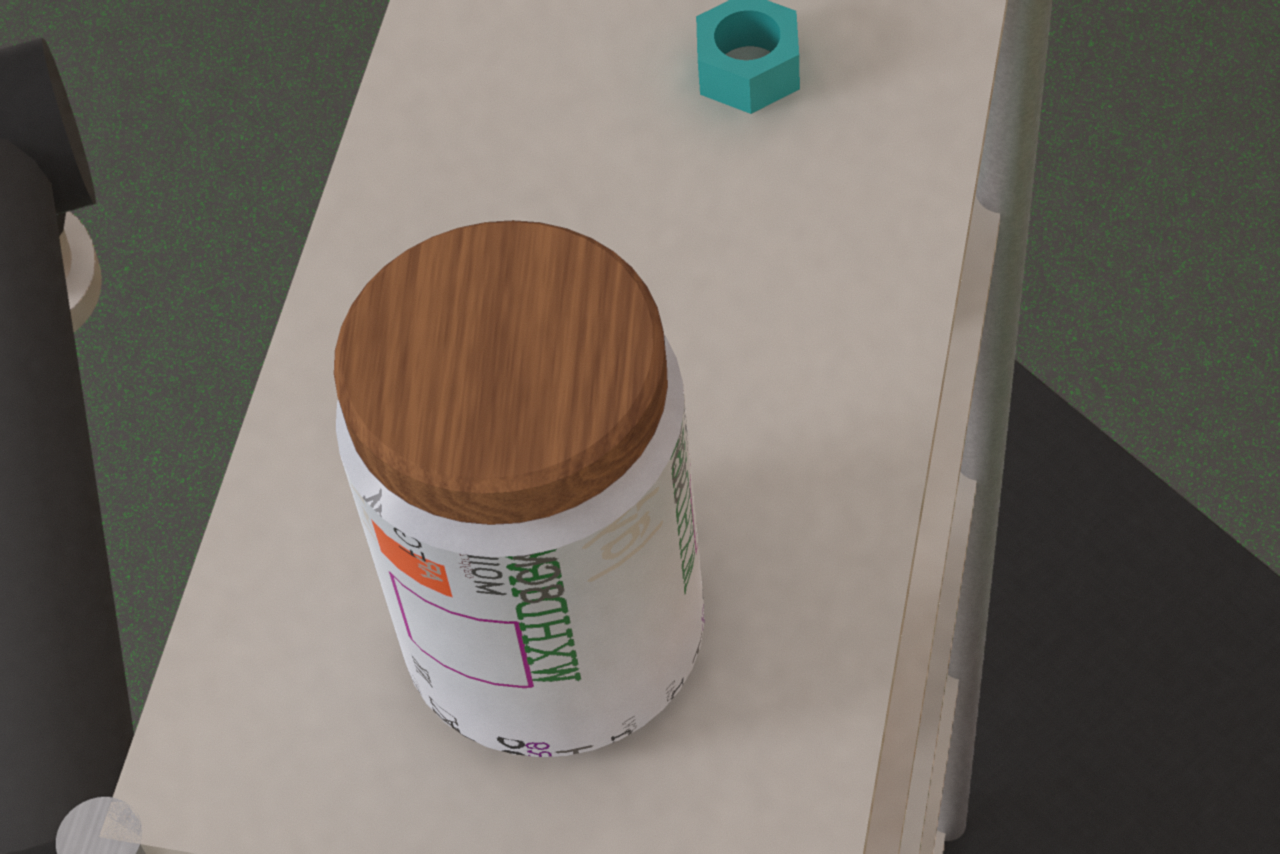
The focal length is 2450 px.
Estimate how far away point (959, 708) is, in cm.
111.4
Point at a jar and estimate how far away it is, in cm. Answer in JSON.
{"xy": [524, 484], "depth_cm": 43.9}
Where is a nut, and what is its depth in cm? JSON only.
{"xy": [748, 76], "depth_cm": 61.4}
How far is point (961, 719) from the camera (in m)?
1.12
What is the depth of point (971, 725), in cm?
113.3
